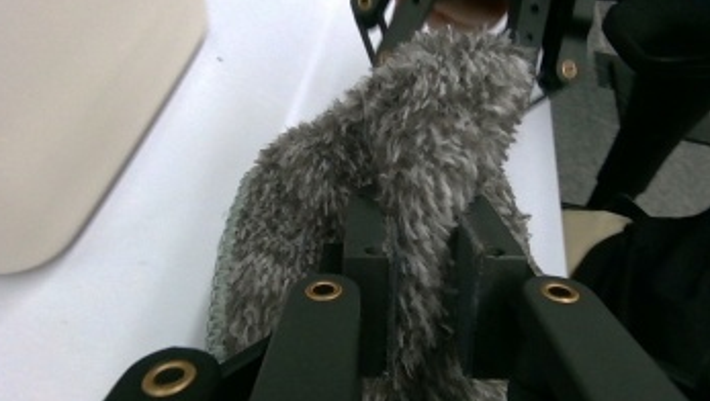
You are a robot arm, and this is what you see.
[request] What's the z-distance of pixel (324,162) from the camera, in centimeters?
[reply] 10.2 cm.
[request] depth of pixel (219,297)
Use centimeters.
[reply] 10.6 cm.
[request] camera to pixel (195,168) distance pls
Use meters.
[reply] 0.300 m.
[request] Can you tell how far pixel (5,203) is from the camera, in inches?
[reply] 8.3 in.
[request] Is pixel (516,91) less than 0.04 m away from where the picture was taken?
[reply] Nope.
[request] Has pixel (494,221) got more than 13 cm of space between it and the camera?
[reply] Nope.
